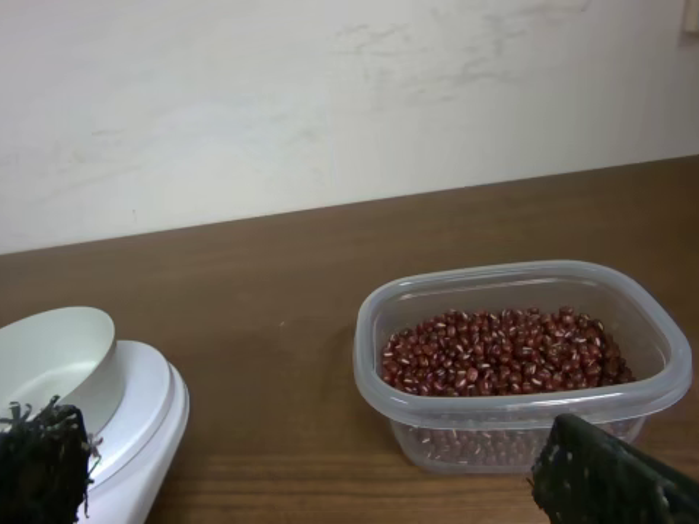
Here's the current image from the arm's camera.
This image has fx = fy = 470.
(1) How far away does the spot at <220, 415> sit from the point where this was shot? Roughly is fine. Spell it out.
Solution: Thirty-three centimetres
(2) Distance between the spot at <220, 415> and the spot at <239, 422> please
Roughly is fine. Spell it out.
Solution: Two centimetres
(3) How far off is the spot at <207, 300> from the spot at <12, 472>? Roughly is fine. Spell it out.
Solution: Forty-one centimetres
(4) Check the photo: how much farther is the spot at <254, 149> than the spot at <12, 472>? Roughly is fine. Spell it out.
Solution: Fifty-two centimetres
(5) Measure how far the spot at <522, 105> and the spot at <254, 149> are from each other. Roughly is fine. Spell it out.
Solution: Thirty-two centimetres
(6) More than 10 centimetres between the camera and the spot at <239, 422>?
Solution: Yes
